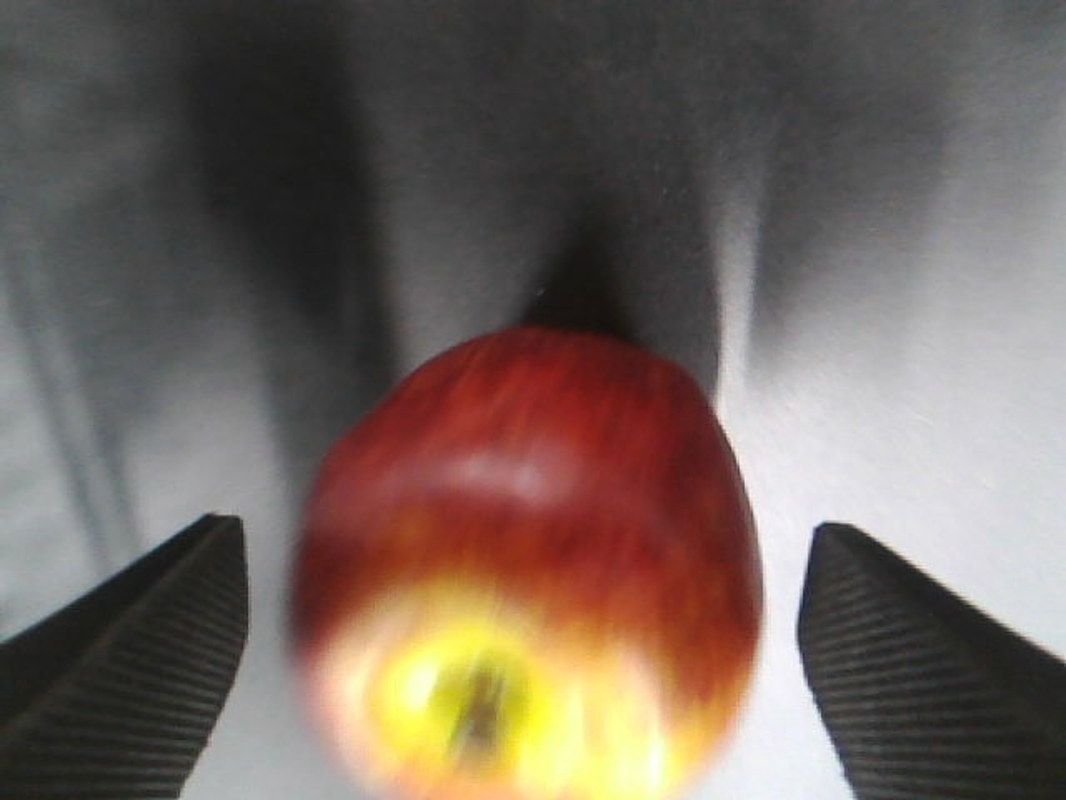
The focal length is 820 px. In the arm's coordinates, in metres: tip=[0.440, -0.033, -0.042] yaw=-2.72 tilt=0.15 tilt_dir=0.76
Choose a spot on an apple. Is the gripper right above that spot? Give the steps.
Apple: at (530, 569)
Spot straight below the gripper: (543, 571)
Error right in the picture ≈ 0.000 m
Error up in the picture ≈ 0.014 m
Picture right, in the arm's axes = (cos(yaw), sin(yaw)) = (cos(-2.72), sin(-2.72)) = (-0.912, -0.409)
Picture up, in the arm's axes = (-sin(yaw), cos(yaw)) = (0.409, -0.912)
Move = error right × picture right + error up × picture up = 0.000 × (-0.912, -0.409) + 0.014 × (0.409, -0.912) = (0.006, -0.013) m
Goal = tip + move = (0.440, -0.033) + (0.006, -0.013) = (0.446, -0.046) m
Distance to move = √(0.006² + (-0.013)²) = 0.014 m
Lined up (within 0.02 m)? 0.014 < 0.02, so yes
